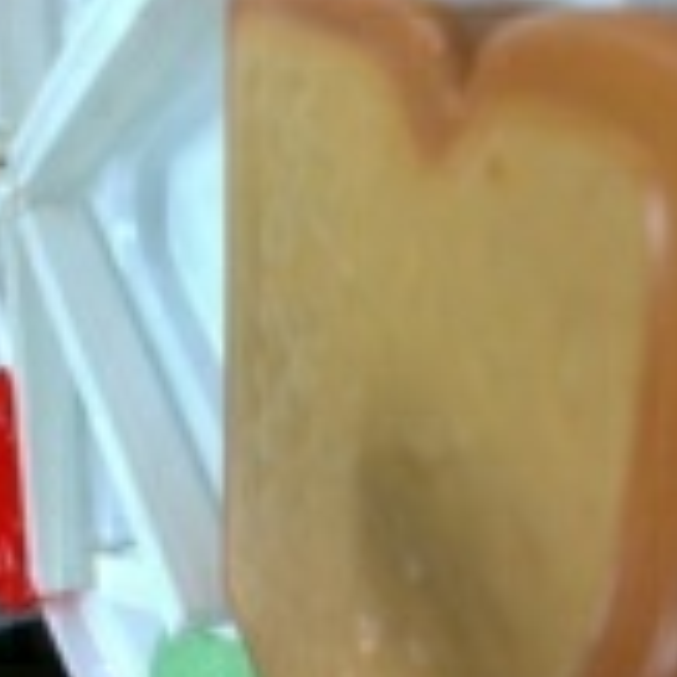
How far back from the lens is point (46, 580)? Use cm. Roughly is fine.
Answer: 20cm
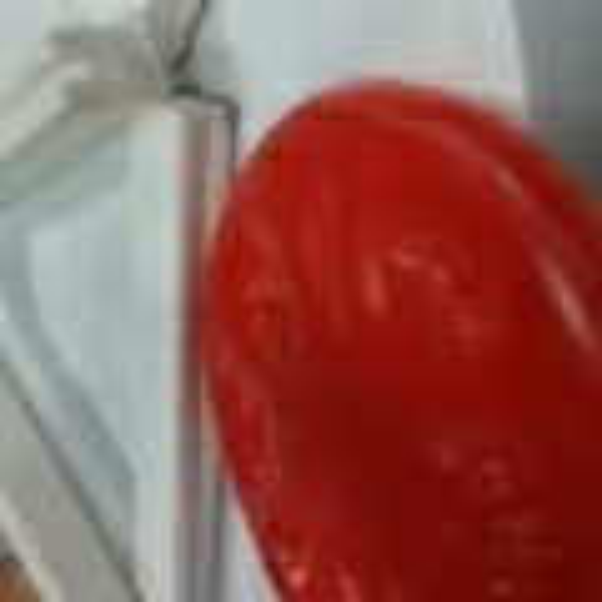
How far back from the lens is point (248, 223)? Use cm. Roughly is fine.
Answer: 8cm
